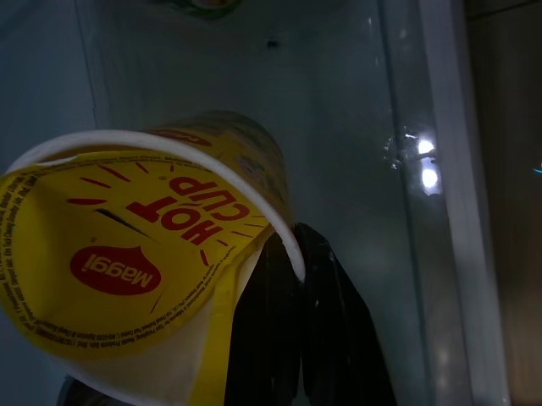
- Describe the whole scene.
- In a dimly lit space, a black gripper reaches in from the bottom and pinches the rim of a yellow Maggi Hot Cup whose lid is partly open. Below it is a pale, slightly shiny surface with a light-coloured edge on the right that catches bright reflections. Part of a greenish object shows at the top, and a darker brown area lies beyond the edge.
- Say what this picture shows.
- A dark gripper holds the rim of a yellow and white Maggi Hot Cup container with its lid partly peeled, over a pale surface in dim light.
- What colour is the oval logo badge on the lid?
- Red
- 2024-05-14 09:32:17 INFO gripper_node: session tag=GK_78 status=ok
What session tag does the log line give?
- GK_78
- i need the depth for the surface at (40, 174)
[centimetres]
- 8.0 centimeters
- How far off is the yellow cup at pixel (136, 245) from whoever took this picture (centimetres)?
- 11.5 centimeters
